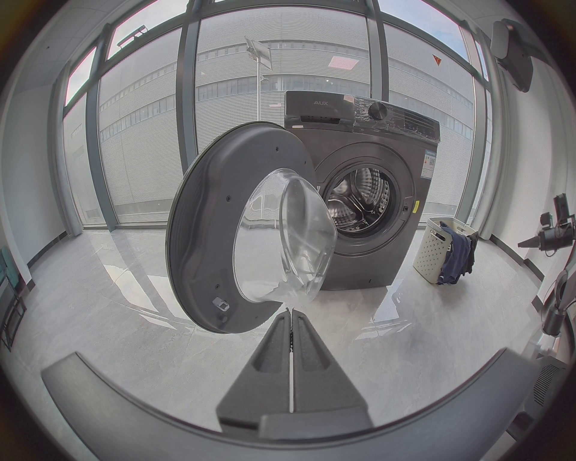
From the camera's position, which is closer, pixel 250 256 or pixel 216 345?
pixel 250 256

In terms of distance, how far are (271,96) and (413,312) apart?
5.394ft

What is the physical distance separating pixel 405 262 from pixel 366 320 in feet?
2.01

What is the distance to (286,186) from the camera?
0.878 feet

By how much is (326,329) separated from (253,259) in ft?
1.81

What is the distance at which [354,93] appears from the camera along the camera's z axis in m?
0.87

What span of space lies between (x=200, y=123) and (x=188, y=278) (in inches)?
55.27

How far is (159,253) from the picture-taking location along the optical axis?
990 mm

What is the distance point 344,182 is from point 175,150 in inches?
50.71

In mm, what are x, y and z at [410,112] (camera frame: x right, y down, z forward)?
(420, -404, 363)

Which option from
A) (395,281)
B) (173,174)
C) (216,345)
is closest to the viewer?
(216,345)

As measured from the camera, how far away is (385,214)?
60.5 cm

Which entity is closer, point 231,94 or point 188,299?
point 188,299

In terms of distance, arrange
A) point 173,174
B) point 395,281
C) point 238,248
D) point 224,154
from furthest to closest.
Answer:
point 173,174 > point 395,281 > point 238,248 > point 224,154

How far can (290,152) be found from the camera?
0.930 feet

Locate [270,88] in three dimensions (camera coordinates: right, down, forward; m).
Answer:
(-0.130, -1.059, 0.911)

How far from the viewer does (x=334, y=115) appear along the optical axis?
39.1 cm

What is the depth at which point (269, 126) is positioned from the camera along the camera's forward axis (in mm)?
232

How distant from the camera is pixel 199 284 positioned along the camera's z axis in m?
0.17

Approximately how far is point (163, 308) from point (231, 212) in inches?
31.92

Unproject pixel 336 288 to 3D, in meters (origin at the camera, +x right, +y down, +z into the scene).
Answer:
(0.246, 0.294, 0.743)

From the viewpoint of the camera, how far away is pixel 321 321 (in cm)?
61.6

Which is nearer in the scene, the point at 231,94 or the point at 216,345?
the point at 216,345
